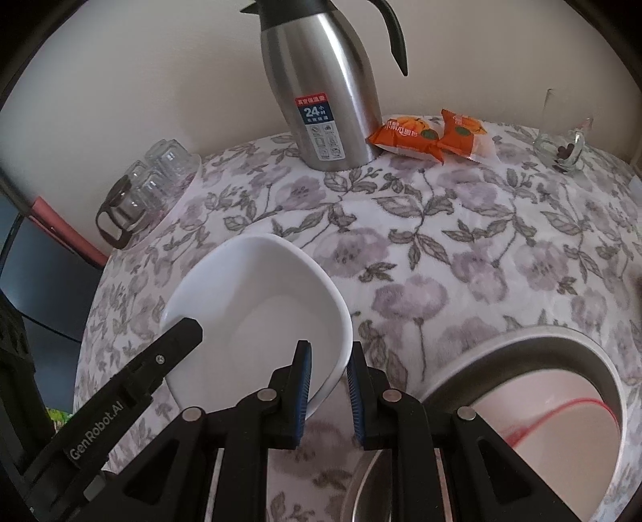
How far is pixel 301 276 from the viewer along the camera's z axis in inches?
5.21

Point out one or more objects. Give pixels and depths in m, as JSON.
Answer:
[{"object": "metal basin", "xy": [461, 371], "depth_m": 0.120}, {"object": "steel jug", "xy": [325, 88], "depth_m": 0.205}]

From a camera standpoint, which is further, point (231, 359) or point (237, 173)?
point (237, 173)

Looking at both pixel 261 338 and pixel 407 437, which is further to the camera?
pixel 261 338

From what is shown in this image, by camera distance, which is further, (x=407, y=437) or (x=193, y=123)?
(x=193, y=123)

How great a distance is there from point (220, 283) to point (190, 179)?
1.267 feet

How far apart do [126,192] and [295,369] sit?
512mm

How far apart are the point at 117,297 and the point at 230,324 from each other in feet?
1.25

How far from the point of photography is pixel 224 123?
403mm

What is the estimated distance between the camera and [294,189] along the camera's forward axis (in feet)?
1.03

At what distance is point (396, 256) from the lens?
0.23 m

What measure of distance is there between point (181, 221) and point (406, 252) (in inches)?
14.48

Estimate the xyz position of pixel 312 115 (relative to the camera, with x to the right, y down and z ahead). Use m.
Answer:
(-0.014, -0.190, 0.234)

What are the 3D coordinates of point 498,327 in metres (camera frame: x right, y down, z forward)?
(0.151, 0.039, 0.174)

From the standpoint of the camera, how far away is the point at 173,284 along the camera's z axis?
1.006 feet

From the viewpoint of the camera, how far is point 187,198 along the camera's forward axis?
39.3cm

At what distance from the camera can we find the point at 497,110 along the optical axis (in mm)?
284

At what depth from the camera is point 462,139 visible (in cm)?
23.1
